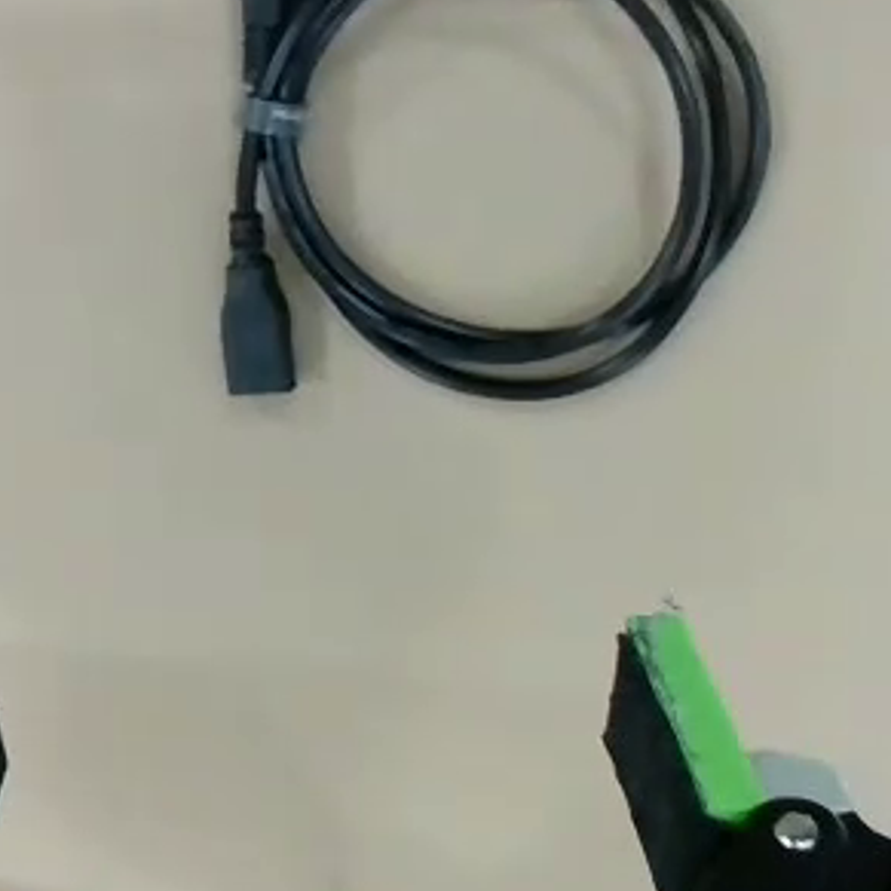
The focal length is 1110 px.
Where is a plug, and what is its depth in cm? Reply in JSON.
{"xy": [258, 350], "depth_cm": 36.4}
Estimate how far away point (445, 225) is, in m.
0.358
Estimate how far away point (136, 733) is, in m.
0.418
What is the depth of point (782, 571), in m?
0.348
